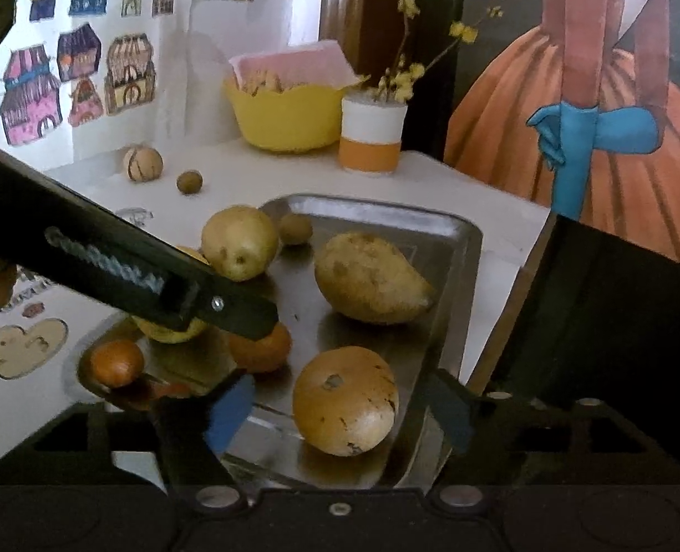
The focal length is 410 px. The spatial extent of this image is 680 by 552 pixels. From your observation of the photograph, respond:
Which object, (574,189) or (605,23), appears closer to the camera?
(605,23)

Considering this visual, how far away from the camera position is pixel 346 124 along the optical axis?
0.499m

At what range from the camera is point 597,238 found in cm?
68.2

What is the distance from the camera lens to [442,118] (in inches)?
30.59

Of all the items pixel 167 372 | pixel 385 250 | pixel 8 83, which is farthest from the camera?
pixel 8 83

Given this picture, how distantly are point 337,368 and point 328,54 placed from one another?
0.518 m

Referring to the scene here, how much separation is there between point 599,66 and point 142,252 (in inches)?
30.11

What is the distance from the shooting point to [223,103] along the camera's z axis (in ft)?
1.947

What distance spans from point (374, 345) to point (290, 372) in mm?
53

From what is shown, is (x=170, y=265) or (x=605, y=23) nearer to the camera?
(x=170, y=265)

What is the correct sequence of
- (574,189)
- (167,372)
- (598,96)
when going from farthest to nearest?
(574,189)
(598,96)
(167,372)

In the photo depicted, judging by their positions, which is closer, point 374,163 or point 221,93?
point 374,163

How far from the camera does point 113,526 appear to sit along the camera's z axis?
4.4 centimetres

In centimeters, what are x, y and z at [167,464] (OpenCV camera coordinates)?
(-3.0, 3.3, 6.3)

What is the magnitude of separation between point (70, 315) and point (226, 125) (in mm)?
454

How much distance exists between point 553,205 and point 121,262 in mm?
785

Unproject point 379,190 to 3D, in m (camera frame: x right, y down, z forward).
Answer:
(0.045, -0.099, 0.475)

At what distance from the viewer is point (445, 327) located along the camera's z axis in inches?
9.78

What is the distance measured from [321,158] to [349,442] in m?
0.467

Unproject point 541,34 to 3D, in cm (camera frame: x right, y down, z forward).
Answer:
(35.8, -43.1, 58.6)

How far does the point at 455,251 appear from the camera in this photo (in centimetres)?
33.8

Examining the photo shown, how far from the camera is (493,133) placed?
2.389ft

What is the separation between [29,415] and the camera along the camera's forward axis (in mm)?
171
